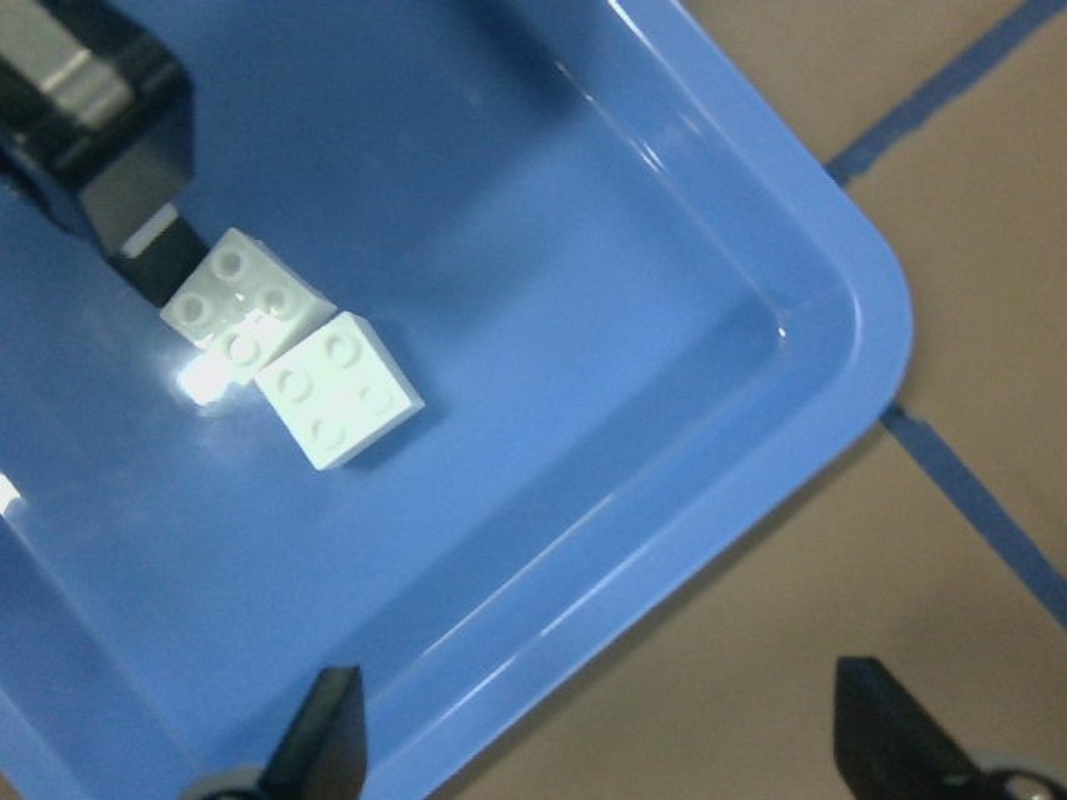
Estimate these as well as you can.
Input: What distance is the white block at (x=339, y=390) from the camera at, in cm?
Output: Close to 20.9 cm.
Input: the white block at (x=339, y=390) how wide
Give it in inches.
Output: 1.3 in or so.
